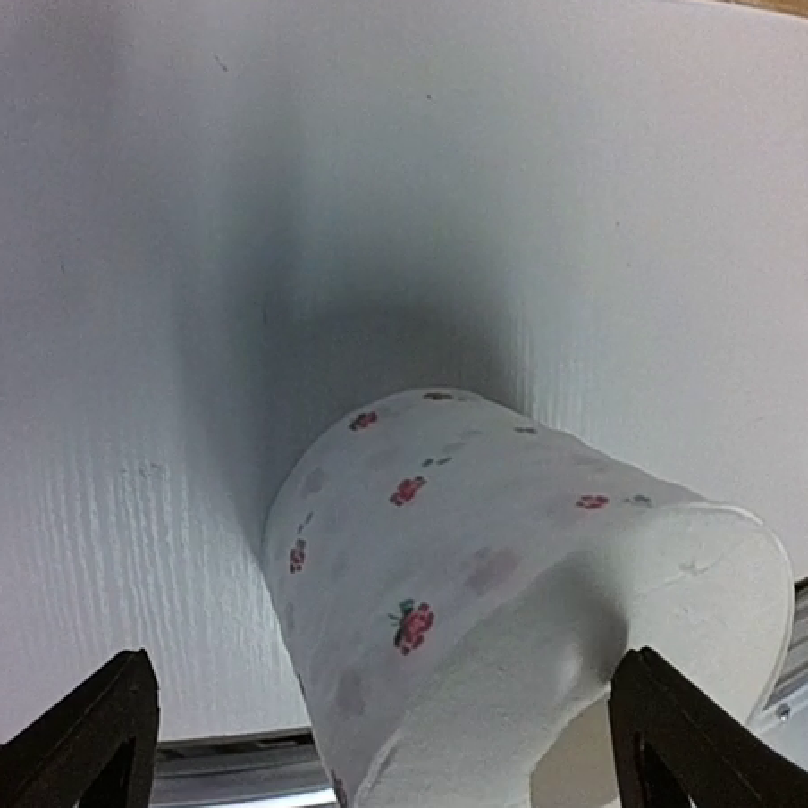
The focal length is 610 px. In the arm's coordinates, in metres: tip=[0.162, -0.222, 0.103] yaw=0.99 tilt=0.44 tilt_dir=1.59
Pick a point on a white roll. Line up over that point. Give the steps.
White roll: at (469, 565)
Going straight down, the gripper lands at: (385, 692)
Gap right in the picture ≈ 0.016 m
Gap up in the picture ≈ 0.019 m
Picture right, in the arm's axes = (cos(yaw), sin(yaw)) = (cos(0.99), sin(0.99)) = (0.549, 0.836)
Picture up, in the arm's axes = (-sin(yaw), cos(yaw)) = (-0.836, 0.549)
Move = gap right · picture right + gap up · picture up = 0.016 · (0.549, 0.836) + 0.019 · (-0.836, 0.549) = (-0.007, 0.024) m
Target = tip + move = (0.162, -0.222) + (-0.007, 0.024) = (0.155, -0.198) m
Distance to move = √((-0.007)² + 0.024²) = 0.025 m
Already lined up (within 0.02 m)? 0.025 ≥ 0.02, so no
